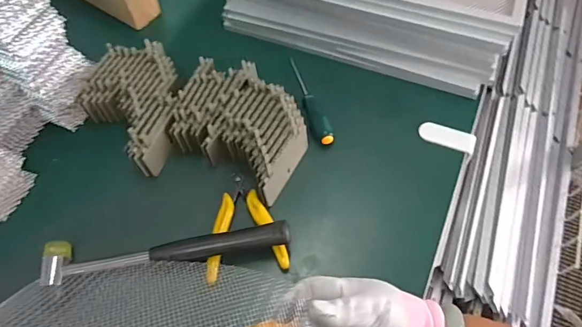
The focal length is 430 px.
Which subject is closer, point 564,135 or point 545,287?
point 545,287

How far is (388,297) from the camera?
32.9cm

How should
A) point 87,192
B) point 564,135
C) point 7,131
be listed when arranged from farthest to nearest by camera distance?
point 564,135 > point 87,192 > point 7,131

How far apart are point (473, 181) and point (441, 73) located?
0.18 m

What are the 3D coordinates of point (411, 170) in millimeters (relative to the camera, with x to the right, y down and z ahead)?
(166, 10, 587)

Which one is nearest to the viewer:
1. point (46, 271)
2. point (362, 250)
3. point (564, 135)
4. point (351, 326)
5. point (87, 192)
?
point (351, 326)

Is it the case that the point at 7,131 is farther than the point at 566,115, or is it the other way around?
the point at 566,115

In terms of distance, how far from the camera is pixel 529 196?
61.0cm

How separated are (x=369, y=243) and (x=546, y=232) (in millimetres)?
244

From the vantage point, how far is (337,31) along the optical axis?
1.797 feet

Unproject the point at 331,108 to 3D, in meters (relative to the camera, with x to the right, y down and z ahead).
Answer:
(0.058, -0.079, 0.612)

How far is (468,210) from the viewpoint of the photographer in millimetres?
587

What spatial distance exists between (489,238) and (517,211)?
0.223 feet

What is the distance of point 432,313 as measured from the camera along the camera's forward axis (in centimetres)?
34.1

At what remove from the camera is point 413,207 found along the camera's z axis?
0.58m

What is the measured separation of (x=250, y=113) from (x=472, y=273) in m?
0.35

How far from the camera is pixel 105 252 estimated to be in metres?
0.57

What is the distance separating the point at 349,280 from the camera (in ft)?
1.17

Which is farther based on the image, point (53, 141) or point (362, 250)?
point (362, 250)

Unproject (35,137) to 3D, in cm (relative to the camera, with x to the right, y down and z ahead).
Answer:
(-30.5, -3.2, 50.9)

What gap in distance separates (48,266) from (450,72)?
47.8 cm

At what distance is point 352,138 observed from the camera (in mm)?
607

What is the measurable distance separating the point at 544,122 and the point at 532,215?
0.553ft
